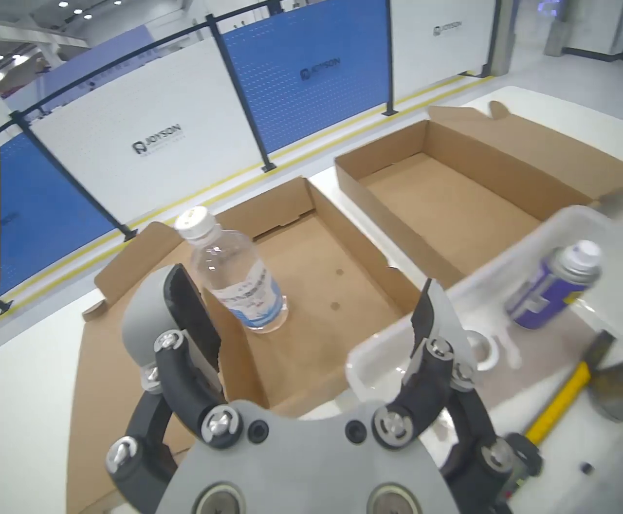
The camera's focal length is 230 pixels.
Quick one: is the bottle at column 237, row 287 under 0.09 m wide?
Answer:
Yep
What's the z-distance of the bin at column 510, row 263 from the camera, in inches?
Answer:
8.3 in
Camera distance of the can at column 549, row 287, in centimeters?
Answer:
19.6 cm
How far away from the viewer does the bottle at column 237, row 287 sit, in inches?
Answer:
9.2 in
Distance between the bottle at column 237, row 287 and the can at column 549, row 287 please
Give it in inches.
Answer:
11.4 in
